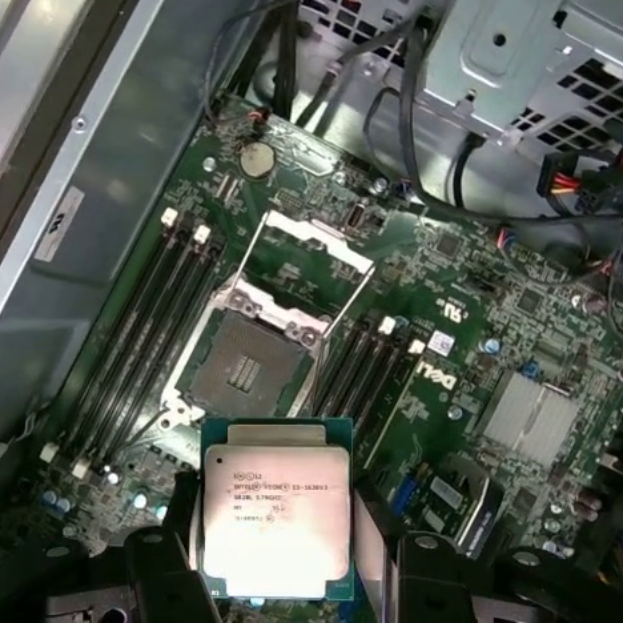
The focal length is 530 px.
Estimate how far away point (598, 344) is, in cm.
31.0
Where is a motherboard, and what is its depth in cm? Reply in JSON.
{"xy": [289, 286], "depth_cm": 30.8}
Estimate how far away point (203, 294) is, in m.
0.307
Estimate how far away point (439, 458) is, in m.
0.309
